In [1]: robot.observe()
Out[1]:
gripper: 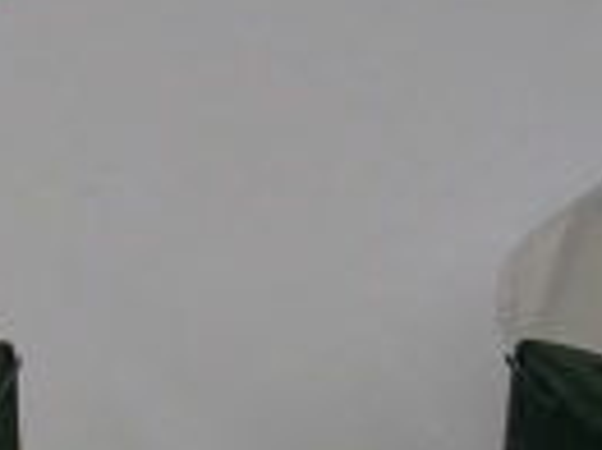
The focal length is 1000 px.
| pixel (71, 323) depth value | 0.211 meters |
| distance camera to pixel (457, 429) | 0.193 meters |
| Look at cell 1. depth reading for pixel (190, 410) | 0.195 meters |
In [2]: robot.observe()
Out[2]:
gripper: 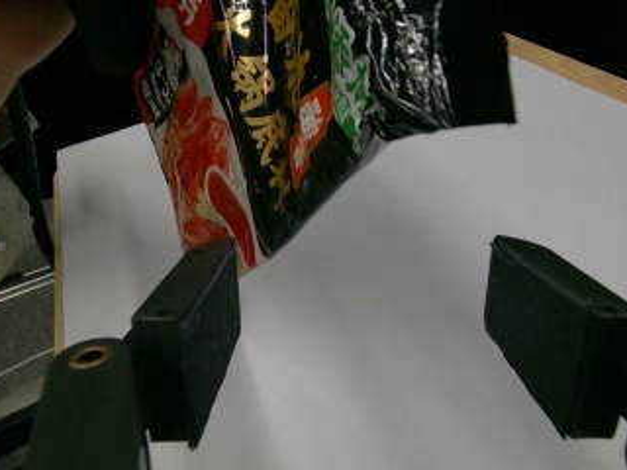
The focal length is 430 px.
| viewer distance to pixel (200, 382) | 0.079 meters |
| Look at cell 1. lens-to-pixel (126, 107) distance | 0.262 meters |
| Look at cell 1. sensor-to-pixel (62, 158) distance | 0.248 meters |
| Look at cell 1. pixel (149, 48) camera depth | 0.280 meters |
